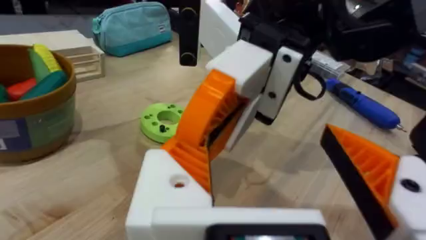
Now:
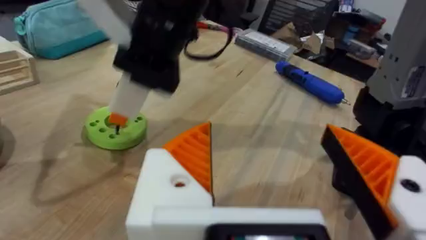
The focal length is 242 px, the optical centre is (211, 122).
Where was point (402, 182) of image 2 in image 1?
on the gripper
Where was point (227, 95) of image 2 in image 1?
hidden
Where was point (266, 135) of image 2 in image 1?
[309, 150]
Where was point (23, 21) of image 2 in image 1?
[99, 21]
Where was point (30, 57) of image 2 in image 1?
[102, 52]
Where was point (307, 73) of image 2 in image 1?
[359, 93]
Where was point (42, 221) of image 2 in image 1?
[97, 195]
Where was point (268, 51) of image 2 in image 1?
[319, 67]
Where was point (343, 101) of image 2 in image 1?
[397, 127]
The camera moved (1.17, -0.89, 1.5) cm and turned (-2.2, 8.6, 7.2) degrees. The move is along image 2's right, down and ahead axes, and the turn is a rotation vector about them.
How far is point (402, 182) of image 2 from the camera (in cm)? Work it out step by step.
Match in image 1: it moves with the camera, so can't triangulate
Estimated depth ≈ 12.9 cm
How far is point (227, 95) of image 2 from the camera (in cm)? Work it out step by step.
Match in image 1: hidden, so can't triangulate
Estimated depth ≈ 56.0 cm
